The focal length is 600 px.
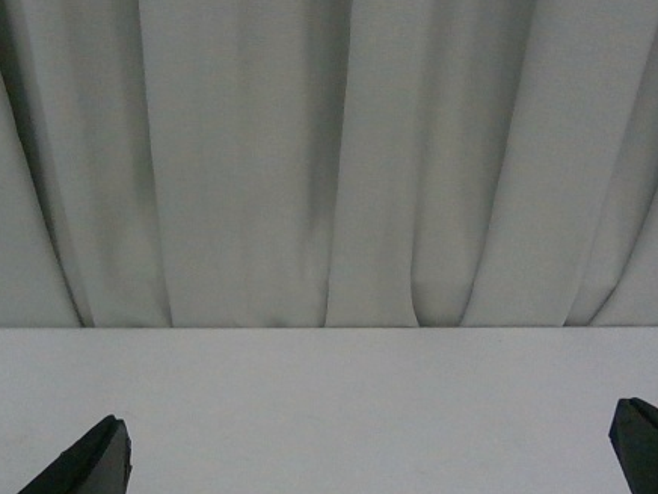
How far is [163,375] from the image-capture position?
19.89 inches

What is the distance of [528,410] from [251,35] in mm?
350

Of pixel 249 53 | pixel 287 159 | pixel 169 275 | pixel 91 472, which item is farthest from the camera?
pixel 169 275

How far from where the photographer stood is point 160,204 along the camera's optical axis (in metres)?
0.467

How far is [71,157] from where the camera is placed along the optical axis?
46.0 centimetres

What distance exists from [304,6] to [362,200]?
0.143 metres

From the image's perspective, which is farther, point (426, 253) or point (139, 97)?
point (426, 253)

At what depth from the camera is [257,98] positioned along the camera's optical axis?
1.407 ft

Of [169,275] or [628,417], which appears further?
[169,275]

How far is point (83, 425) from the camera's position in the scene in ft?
1.480

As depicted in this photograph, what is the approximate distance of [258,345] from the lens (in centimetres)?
54.4

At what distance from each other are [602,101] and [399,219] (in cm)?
16.1

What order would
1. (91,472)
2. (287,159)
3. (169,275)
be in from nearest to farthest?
(91,472) → (287,159) → (169,275)

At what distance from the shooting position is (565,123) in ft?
1.419

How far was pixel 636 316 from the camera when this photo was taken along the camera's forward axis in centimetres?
56.7

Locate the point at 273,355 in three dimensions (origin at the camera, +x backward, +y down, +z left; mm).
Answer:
(-531, 97, 49)

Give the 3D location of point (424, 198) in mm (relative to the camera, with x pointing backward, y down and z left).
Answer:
(-481, -37, -75)

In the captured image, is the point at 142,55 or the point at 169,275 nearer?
the point at 142,55

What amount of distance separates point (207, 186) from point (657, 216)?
35.6 cm

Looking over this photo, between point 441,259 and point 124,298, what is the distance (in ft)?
0.944

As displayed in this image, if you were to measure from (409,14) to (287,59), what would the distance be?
8.7 centimetres

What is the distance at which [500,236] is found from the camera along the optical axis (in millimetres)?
492

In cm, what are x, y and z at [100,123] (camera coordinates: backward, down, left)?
(-45.4, -9.4, 17.4)
